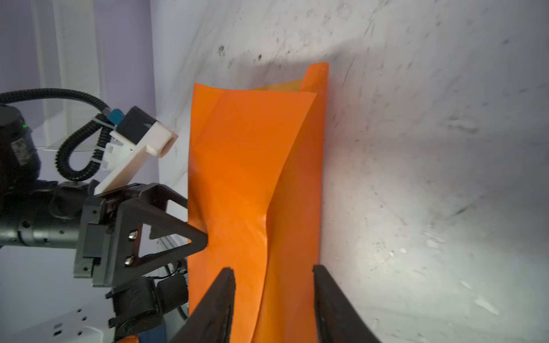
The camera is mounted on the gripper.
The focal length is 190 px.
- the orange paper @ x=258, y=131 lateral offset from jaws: left 11 mm
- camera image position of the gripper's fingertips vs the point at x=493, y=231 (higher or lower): lower
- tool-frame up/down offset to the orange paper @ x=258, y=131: up 44 mm
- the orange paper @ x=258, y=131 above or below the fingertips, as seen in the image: above
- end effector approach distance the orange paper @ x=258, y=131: 86 mm
